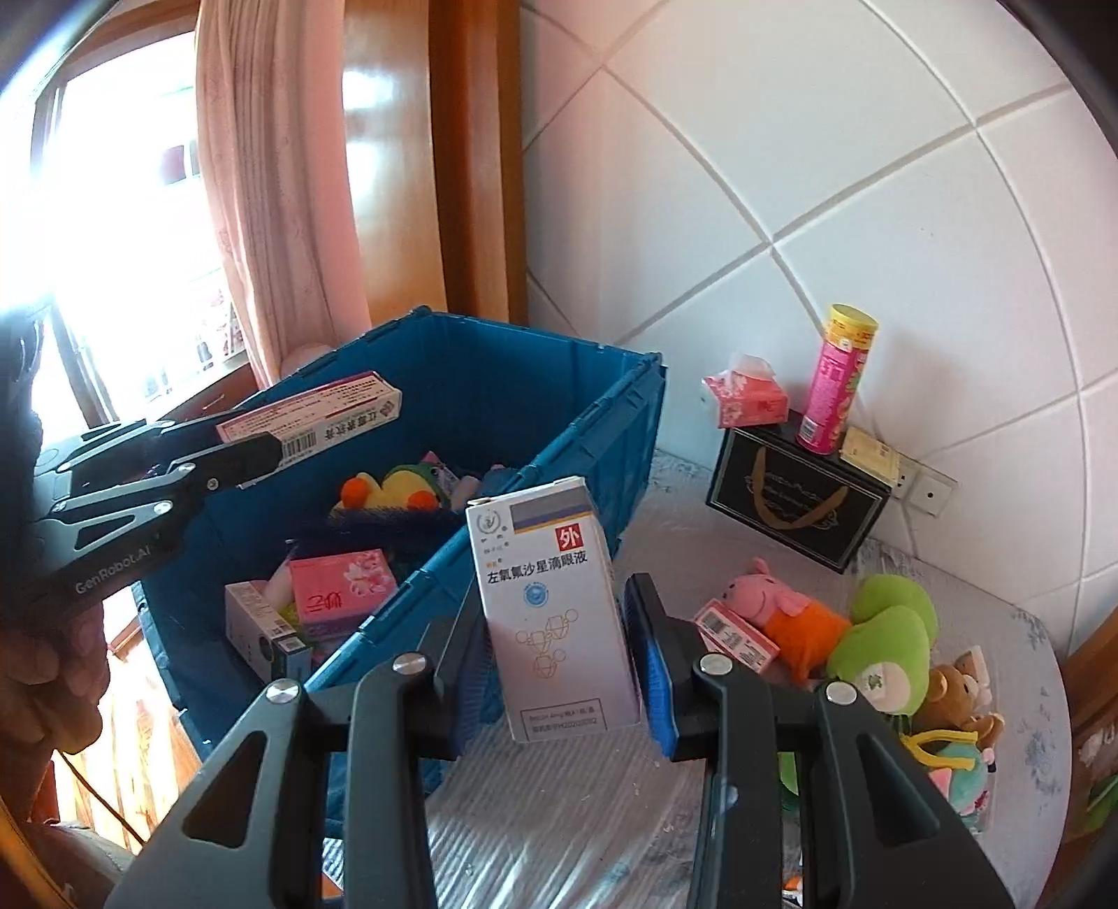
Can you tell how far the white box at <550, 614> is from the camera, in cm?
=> The white box at <550, 614> sits about 9.3 centimeters away.
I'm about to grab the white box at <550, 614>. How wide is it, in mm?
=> Close to 30 millimeters.
